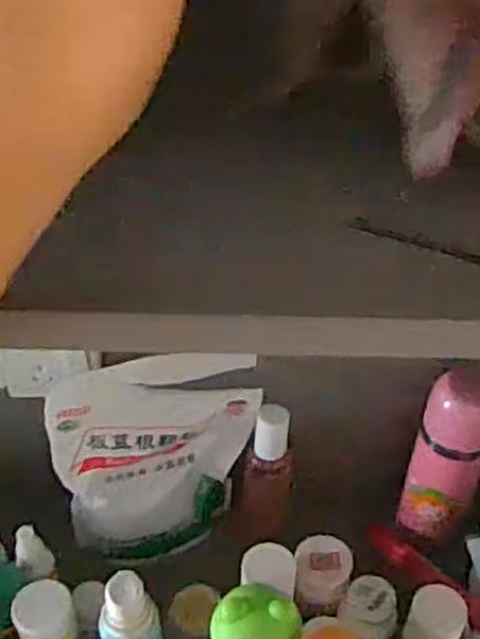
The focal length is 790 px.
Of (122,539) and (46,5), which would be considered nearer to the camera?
(46,5)

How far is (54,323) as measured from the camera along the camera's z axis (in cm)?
67.5

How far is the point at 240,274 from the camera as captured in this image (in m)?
0.708

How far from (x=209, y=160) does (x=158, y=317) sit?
0.146m

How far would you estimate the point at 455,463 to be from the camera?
705mm

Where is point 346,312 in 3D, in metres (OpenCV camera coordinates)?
(0.098, -0.006, 0.718)

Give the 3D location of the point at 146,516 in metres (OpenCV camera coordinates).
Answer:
(-0.089, 0.187, 0.749)

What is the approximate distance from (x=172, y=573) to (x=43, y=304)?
30.7 centimetres

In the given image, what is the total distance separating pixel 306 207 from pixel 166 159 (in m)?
0.127

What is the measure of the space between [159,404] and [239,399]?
7.3 centimetres

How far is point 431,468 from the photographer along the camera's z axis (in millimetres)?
712

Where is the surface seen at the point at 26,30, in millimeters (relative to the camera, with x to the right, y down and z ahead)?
(-48, -65, 183)

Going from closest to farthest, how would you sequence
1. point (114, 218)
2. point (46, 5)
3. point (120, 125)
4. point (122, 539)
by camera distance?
1. point (46, 5)
2. point (120, 125)
3. point (114, 218)
4. point (122, 539)

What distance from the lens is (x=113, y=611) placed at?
571mm

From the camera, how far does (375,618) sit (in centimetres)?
61.1

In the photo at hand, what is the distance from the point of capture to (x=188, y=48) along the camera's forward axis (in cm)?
62.0

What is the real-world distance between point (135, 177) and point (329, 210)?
168 mm

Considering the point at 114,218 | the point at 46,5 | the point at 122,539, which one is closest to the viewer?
the point at 46,5

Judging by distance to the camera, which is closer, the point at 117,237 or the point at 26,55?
the point at 26,55

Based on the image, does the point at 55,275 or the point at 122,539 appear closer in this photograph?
the point at 55,275

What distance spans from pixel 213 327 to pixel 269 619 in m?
0.265

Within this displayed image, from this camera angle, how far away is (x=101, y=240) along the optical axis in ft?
2.212

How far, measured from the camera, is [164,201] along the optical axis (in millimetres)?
678
